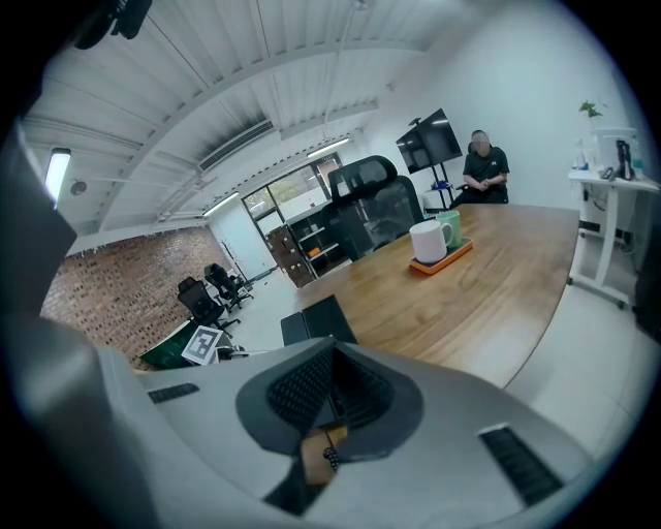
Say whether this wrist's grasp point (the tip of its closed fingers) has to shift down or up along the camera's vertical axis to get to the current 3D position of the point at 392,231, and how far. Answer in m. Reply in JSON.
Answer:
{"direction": "up", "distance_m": 0.198}

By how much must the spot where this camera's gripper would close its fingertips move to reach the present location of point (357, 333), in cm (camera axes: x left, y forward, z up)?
(-5.7, 19.2, -9.0)

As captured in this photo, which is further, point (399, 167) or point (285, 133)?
point (399, 167)

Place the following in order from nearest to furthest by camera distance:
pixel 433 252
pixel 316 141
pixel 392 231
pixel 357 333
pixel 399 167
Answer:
pixel 357 333 < pixel 433 252 < pixel 392 231 < pixel 399 167 < pixel 316 141

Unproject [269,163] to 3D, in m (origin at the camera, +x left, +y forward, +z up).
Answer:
(1.601, 3.364, 2.480)

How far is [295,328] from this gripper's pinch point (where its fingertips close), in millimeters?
178

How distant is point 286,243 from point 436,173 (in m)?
2.590

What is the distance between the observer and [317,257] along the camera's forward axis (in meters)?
2.310

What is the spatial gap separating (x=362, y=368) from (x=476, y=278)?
33.9 cm

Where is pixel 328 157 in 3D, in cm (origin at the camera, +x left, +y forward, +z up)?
(11.1, 380.9, 289.0)

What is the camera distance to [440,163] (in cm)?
179.8

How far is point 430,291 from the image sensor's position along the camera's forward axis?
0.992ft

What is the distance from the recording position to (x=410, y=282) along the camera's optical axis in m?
0.363

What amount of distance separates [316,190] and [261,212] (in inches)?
62.59

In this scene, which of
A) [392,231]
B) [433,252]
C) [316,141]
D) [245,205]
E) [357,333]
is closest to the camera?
[357,333]

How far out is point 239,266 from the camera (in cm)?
404.5

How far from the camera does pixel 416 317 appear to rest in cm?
26.3

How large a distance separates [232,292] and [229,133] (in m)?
2.895

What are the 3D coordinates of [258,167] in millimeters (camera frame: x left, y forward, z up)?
(1829, 3286, 2339)

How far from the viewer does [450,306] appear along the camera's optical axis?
0.793 ft

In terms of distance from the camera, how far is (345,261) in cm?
224.7

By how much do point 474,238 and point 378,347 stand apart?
43.4cm

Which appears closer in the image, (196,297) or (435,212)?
(196,297)

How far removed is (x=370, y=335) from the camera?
0.278 m

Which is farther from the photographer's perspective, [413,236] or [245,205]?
[245,205]

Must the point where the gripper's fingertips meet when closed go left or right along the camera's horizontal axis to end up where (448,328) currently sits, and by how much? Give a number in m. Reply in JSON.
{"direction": "right", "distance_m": 0.196}

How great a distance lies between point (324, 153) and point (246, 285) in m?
4.142
